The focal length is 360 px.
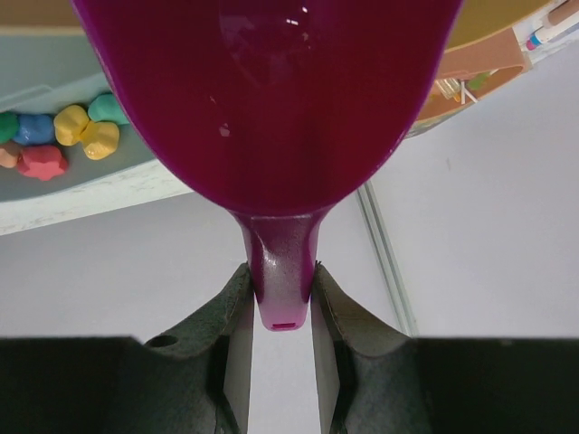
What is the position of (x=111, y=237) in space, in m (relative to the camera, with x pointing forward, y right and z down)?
(0.574, -0.287, 0.032)

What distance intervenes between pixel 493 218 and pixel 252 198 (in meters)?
0.558

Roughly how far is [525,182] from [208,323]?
533 mm

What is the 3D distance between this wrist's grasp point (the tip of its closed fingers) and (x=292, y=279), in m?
0.034

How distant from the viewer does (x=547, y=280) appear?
48.6 cm

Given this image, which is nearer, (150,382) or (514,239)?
(150,382)

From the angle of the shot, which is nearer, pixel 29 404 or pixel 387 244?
pixel 29 404

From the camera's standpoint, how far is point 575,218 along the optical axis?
43.9 centimetres

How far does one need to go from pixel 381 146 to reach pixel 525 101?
498 millimetres

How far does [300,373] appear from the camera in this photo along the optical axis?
66.3 cm

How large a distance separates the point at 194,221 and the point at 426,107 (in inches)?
16.99

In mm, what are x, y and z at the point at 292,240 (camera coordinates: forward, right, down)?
(99, 1, 6)

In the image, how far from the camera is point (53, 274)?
536 millimetres

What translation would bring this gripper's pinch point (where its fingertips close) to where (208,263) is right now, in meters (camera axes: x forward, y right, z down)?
(0.479, -0.139, 0.060)

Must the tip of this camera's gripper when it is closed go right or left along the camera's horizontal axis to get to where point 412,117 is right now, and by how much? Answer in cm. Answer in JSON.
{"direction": "right", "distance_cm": 2.8}

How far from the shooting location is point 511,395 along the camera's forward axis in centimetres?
3.1

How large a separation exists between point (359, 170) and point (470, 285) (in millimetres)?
615

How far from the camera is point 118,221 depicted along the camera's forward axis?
58.0 cm

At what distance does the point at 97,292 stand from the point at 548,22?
0.647m

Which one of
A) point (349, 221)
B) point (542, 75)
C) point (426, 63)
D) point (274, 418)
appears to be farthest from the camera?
point (349, 221)

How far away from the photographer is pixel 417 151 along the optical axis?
25.10 inches

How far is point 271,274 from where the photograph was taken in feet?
0.370

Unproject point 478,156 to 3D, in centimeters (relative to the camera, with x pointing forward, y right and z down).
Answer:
(53.5, 29.0, -9.3)

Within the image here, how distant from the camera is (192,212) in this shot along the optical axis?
0.629m

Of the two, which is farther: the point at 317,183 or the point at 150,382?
the point at 317,183

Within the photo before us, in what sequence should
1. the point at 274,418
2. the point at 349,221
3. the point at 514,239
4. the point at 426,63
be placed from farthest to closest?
the point at 349,221, the point at 274,418, the point at 514,239, the point at 426,63

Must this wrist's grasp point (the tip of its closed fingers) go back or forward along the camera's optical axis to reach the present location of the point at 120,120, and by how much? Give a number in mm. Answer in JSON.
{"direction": "forward", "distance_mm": 52}
